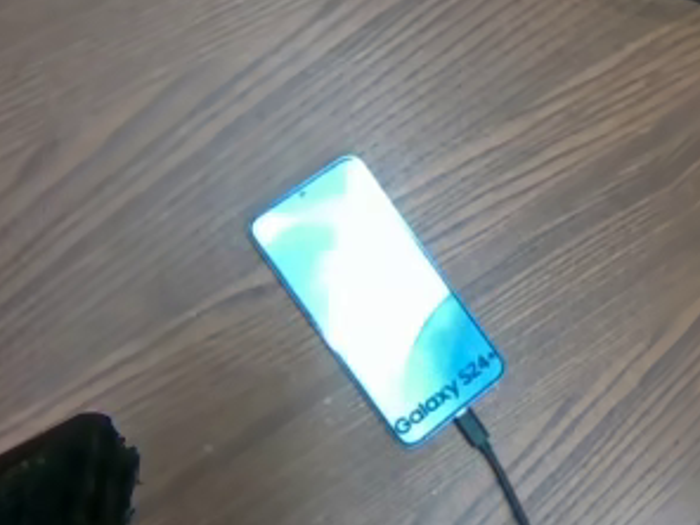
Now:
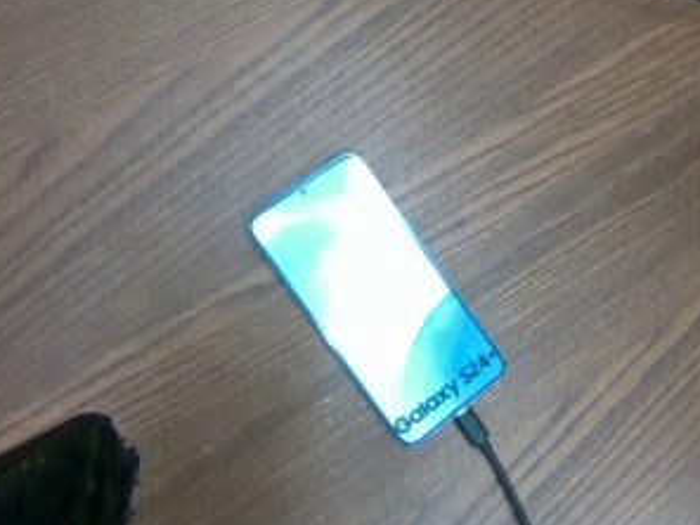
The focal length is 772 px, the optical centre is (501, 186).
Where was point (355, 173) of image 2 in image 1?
[355, 175]
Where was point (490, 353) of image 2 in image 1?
[490, 354]
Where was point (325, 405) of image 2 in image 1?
[325, 406]
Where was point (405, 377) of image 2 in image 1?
[405, 378]
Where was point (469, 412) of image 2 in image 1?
[469, 413]
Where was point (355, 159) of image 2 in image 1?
[355, 161]
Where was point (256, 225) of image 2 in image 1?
[256, 227]
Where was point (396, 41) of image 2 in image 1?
[395, 43]
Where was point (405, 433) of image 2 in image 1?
[405, 434]
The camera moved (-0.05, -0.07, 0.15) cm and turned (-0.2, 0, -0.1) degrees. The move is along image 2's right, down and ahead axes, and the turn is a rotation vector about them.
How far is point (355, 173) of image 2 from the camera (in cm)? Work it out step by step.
Same point in image 1: (355, 175)
Lens distortion: small
Corrected for the turn = (355, 175) rotated by (0.2, 0, 0.1) degrees = (355, 172)
Shift in y = 172 - 173 = -1 px, too small to triangulate
Depth by eye ≈ 44.8 cm
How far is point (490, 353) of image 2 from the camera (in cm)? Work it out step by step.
Same point in image 1: (490, 354)
Lens distortion: small
Corrected for the turn = (490, 354) rotated by (0.2, 0, 0.1) degrees = (490, 351)
Shift in y = 351 - 353 = -2 px, too small to triangulate
Depth by eye ≈ 45.1 cm
